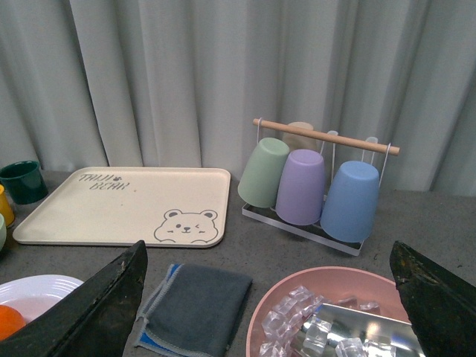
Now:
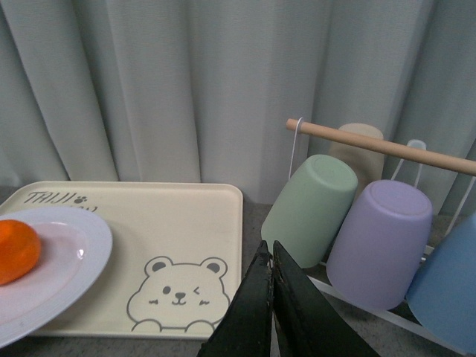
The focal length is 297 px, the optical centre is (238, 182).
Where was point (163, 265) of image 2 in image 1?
[176, 213]
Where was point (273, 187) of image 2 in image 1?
hidden
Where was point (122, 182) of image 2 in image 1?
[146, 167]
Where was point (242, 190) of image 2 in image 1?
[230, 172]
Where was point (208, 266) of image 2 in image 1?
[205, 214]
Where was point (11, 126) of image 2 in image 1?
[73, 126]
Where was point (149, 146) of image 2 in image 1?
[166, 140]
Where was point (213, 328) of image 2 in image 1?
[207, 243]
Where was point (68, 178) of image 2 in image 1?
[108, 164]
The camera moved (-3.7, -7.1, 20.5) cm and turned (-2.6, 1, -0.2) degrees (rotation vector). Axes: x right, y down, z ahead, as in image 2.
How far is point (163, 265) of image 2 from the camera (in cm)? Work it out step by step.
Same point in image 1: (176, 213)
Lens distortion: small
Corrected for the turn = (176, 213) rotated by (2.6, -1, 0.2) degrees = (171, 199)
Disparity in y = 199 - 265 = -66 px
Pixels from centre = 199 - 182 = 17 px
Depth = (focal length × move down - pixels from centre × move ahead) / disparity = (297 × (-7.1) - 17 × 20.5) / (-66) = (-2108.7 - 348.5) / (-66) = -2457.2 / (-66) = 37.2 cm
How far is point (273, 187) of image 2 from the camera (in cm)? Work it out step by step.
Same point in image 1: hidden, so can't triangulate
Estimated depth ≈ 47.6 cm
